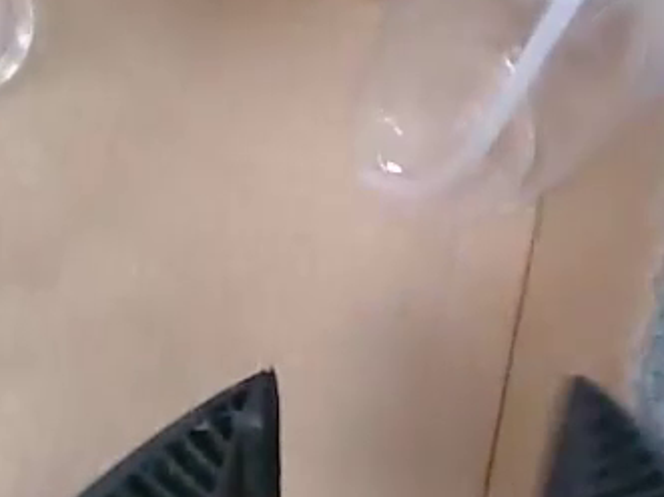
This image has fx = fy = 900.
the point at [215, 323] distance from viewpoint: 203mm.
the point at [271, 213] ↔ the point at [215, 323] distance: 28mm.
the point at [516, 257] camera depth: 216mm.
proximity winner the point at [21, 425] vs the point at [253, 391]: The point at [253, 391].
the point at [271, 213] camera depth: 209mm.
d(the point at [21, 425], the point at [127, 47]): 87mm.
the point at [334, 407] observed depth: 204mm.
sensor-to-point at [127, 47] distance: 210mm.
